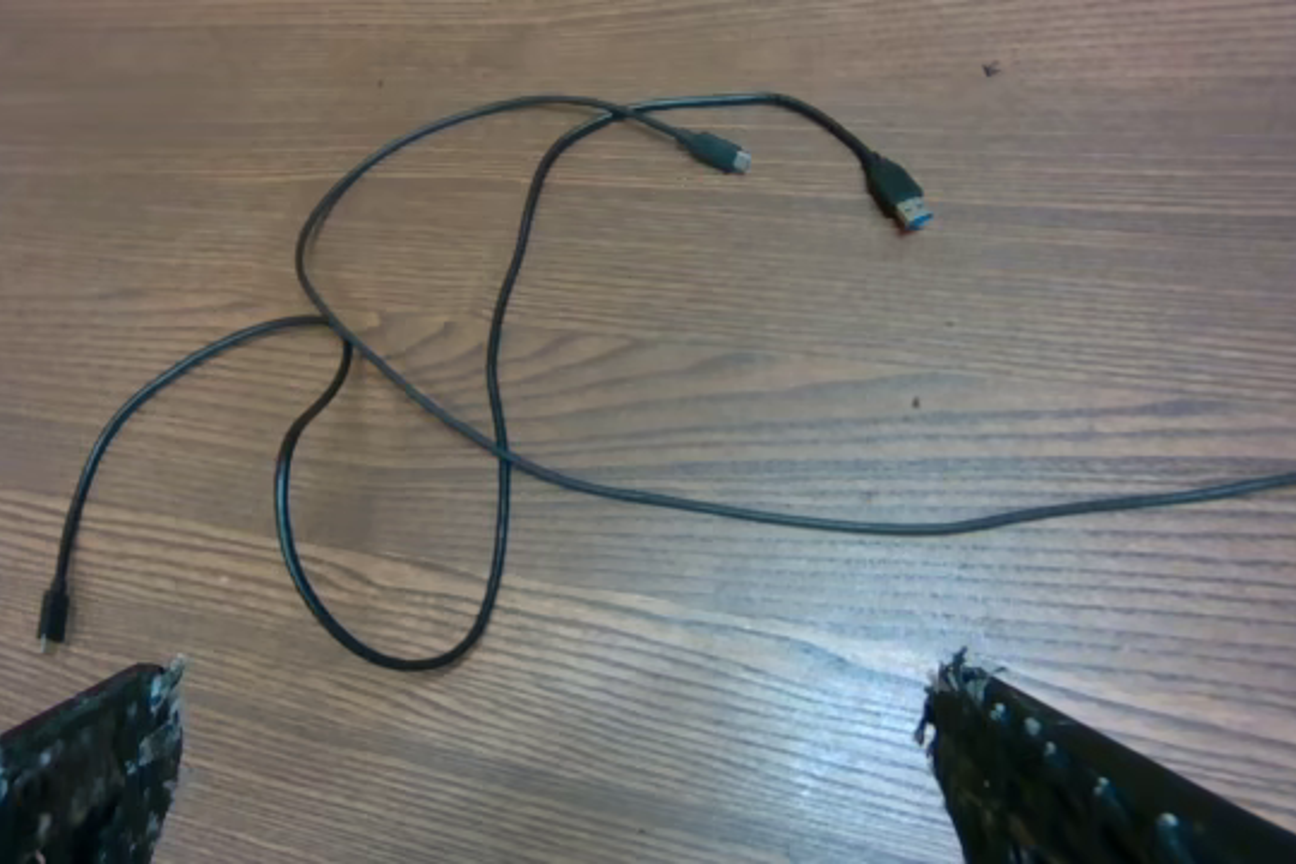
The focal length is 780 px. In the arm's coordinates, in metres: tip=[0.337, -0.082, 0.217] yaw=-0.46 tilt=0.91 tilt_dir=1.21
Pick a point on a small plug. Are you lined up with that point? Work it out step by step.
Small plug: at (716, 152)
Going straight down, the gripper lands at: (633, 773)
Error right in the image ≈ 0.053 m
Error up in the image ≈ 0.292 m
Image right, in the arm's axes = (cos(yaw), sin(yaw)) = (cos(-0.46), sin(-0.46)) = (0.896, -0.444)
Image up, in the arm's axes = (-sin(yaw), cos(yaw)) = (0.444, 0.896)
Move = error right × image right + error up × image up = 0.053 × (0.896, -0.444) + 0.292 × (0.444, 0.896) = (0.177, 0.238) m
New position = tip + move = (0.337, -0.082) + (0.177, 0.238) = (0.514, 0.156) m
Length of the move = √(0.177² + 0.238²) = 0.297 m
Lined up (within 0.02 m)? 0.297 ≥ 0.02, so no
